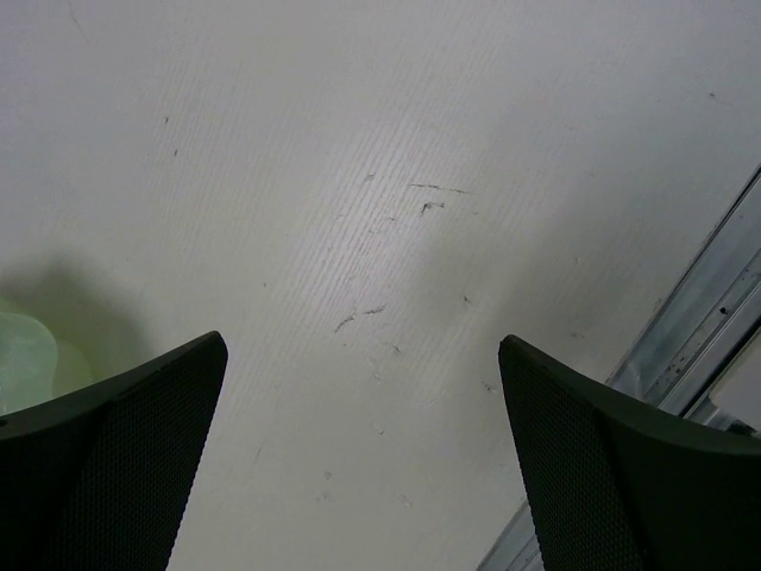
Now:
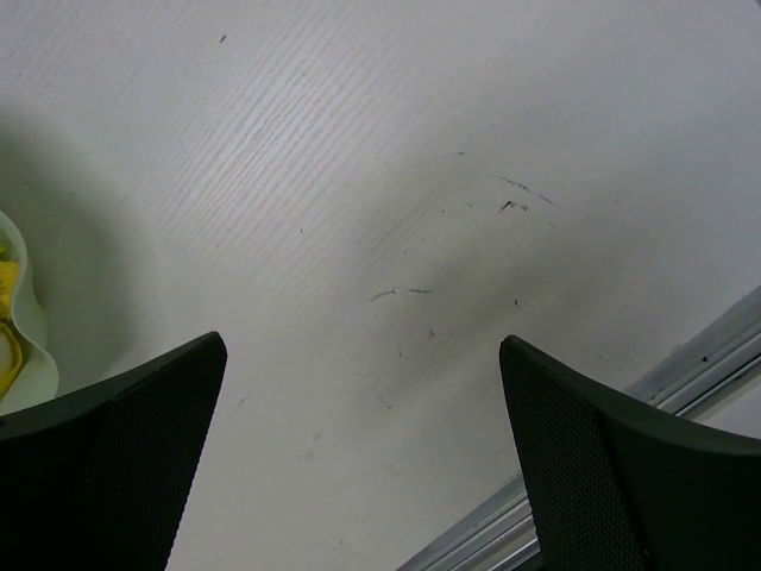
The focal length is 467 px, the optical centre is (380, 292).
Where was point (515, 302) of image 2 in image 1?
[465, 299]
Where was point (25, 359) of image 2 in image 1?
hidden
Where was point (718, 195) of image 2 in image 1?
[635, 128]
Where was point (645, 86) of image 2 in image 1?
[513, 56]
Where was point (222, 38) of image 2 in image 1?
[175, 152]
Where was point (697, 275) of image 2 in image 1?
[648, 217]
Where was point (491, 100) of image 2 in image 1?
[381, 122]
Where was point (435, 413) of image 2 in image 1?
[426, 431]
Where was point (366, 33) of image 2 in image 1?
[270, 108]
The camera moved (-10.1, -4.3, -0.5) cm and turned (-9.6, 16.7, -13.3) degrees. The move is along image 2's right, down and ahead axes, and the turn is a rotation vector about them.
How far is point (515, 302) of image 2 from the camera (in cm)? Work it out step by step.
Same point in image 1: (465, 299)
Lens distortion: small
With the camera's turn undone = (465, 299) rotated by (9.6, -16.7, 13.3) degrees = (334, 224)
Parallax in x = 334 − 515 = -181 px
Pixels from centre = 334 − 380 = -46 px
Depth = (focal length × move right − pixels from centre × move ahead) ÷ parallax = (467 × (-10.1) − (-46) × (-0.5)) ÷ (-181) = (-4716.7 − 23) ÷ (-181) = -4739.7 ÷ (-181) = 26.2 cm
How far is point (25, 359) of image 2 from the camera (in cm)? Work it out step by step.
Same point in image 1: hidden, so can't triangulate
Estimated depth ≈ 28.3 cm
